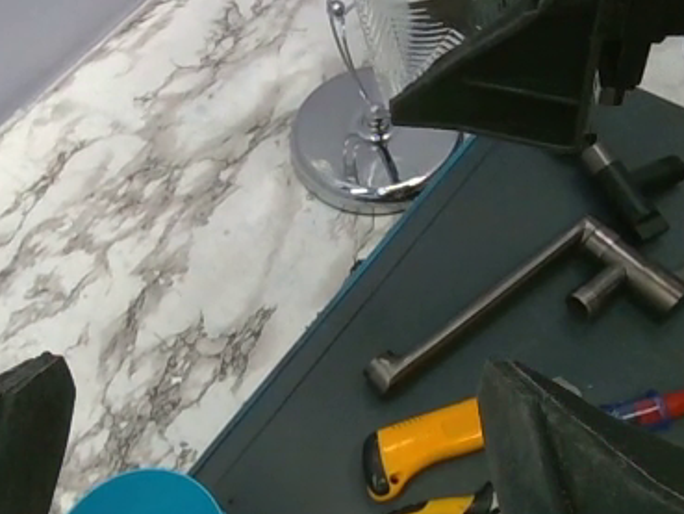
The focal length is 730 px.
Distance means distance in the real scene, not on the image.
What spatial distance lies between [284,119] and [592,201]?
0.897 ft

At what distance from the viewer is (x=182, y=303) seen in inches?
22.20

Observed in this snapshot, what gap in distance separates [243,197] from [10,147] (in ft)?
0.776

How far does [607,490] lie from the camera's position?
0.298 ft

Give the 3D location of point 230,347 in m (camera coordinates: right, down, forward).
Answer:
(-0.084, 0.068, 0.542)

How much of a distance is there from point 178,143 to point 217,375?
22.8cm

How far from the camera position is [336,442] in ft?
1.493

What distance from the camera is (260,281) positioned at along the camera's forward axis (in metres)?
0.570

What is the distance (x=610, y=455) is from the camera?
92 mm

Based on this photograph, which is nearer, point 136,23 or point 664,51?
point 664,51

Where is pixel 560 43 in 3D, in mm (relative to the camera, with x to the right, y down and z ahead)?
(82, -80, 280)

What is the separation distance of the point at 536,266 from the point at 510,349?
58 millimetres

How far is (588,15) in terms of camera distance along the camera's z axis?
0.884 ft

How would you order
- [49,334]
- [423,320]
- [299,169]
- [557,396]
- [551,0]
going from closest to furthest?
[557,396] < [551,0] < [423,320] < [49,334] < [299,169]

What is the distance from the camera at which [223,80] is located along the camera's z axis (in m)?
0.682

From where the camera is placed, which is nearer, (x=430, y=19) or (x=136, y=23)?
(x=430, y=19)

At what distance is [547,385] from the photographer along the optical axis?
0.408 feet

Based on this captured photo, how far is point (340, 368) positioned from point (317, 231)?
0.145 meters

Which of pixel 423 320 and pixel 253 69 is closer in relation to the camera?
pixel 423 320

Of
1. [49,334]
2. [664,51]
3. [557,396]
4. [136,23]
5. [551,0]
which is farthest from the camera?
[136,23]

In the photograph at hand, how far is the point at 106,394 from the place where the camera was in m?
0.529

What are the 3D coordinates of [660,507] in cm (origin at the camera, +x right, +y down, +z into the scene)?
(3.4, 2.6, 7.7)

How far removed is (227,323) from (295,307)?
0.054 metres
